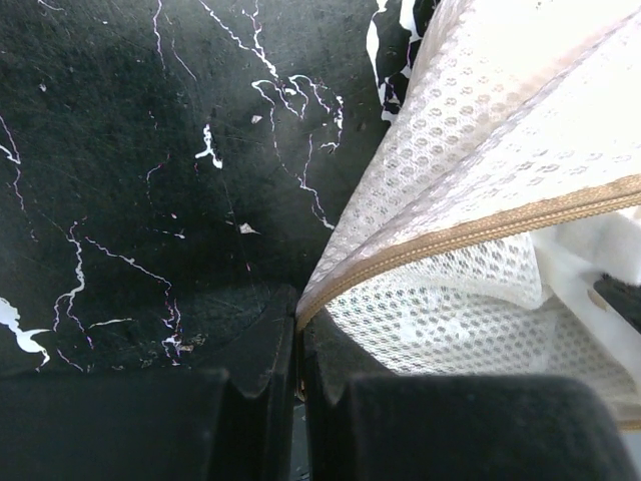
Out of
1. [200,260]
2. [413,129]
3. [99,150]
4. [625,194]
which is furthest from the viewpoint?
[200,260]

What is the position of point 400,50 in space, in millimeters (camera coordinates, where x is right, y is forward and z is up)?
(29, 157, 68)

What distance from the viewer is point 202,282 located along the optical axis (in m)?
0.176

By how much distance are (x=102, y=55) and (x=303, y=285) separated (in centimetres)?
11.4

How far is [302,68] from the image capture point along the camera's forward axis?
151 mm

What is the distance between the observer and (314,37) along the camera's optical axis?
5.79 inches

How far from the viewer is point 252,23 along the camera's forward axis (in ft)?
0.460

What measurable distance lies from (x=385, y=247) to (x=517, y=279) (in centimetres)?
8.1

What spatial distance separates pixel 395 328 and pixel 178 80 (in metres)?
0.116

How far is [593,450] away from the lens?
0.031 metres

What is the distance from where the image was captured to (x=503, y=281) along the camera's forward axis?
155 mm

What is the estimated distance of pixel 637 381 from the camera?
0.500 feet

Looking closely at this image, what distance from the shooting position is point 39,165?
0.141 metres

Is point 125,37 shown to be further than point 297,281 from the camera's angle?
No

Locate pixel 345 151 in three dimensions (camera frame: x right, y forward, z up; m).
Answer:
(0.009, 0.168, 0.034)

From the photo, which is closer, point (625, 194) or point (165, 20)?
point (625, 194)

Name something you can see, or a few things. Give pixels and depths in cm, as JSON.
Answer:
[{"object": "tan zipper strip", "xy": [540, 211], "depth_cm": 9.0}]

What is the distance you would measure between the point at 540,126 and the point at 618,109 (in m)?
0.017
